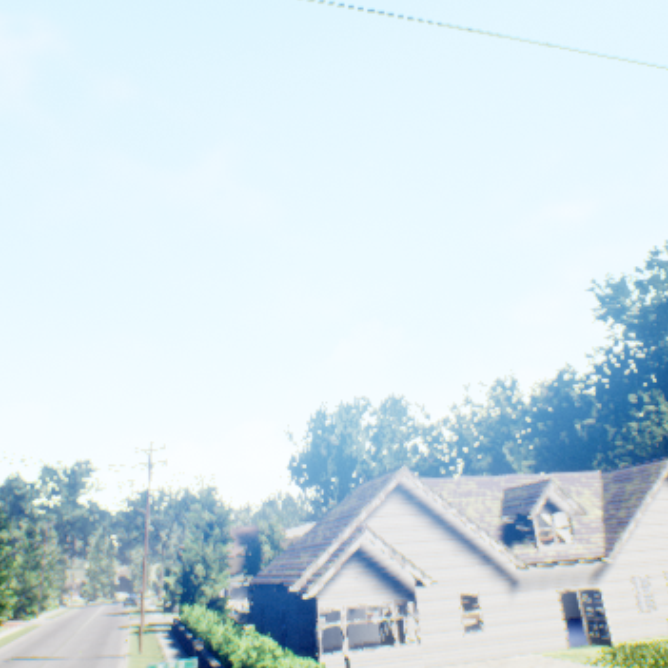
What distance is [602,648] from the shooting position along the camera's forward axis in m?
27.3

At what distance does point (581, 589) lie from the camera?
2899 centimetres

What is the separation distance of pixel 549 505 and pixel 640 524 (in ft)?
16.3

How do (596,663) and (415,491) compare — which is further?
(415,491)

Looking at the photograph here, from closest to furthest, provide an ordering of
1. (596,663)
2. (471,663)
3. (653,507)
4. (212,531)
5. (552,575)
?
(596,663)
(471,663)
(552,575)
(653,507)
(212,531)

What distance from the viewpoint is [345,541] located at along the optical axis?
26.0 metres

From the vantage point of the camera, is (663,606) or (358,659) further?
(663,606)

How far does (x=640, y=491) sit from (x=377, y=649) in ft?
53.1

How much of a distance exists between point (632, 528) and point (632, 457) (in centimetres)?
5253

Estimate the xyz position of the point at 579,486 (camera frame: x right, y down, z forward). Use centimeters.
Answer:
(1393, 834, 3562)

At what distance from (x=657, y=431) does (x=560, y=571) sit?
43.9 m

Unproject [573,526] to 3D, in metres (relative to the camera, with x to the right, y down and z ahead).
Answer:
(12.06, 9.39, 31.79)

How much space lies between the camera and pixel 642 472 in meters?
33.4

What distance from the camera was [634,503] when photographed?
3149 cm

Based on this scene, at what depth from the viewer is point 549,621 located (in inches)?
1112

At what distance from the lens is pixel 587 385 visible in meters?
76.6

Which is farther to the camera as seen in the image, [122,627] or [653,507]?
[122,627]

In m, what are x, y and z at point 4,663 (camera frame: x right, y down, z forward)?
(-19.87, 19.51, 39.02)

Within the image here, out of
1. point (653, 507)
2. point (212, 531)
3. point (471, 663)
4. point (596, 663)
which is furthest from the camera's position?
point (212, 531)

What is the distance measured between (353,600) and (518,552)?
345 inches

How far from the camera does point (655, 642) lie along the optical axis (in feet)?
88.9

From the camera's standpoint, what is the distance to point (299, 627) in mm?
25294

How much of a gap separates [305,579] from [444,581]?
20.6 ft
